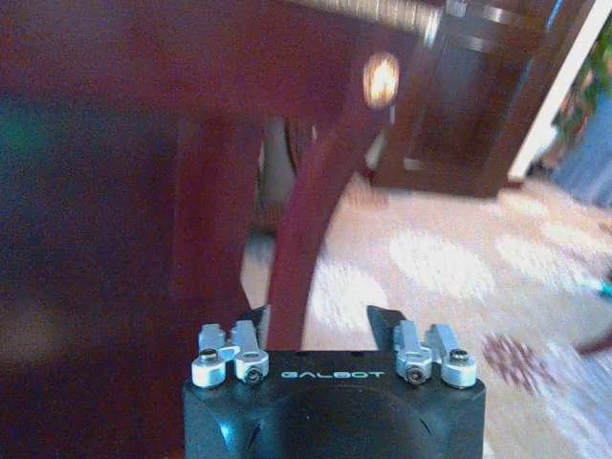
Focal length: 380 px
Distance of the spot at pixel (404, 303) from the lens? 116.1 centimetres.
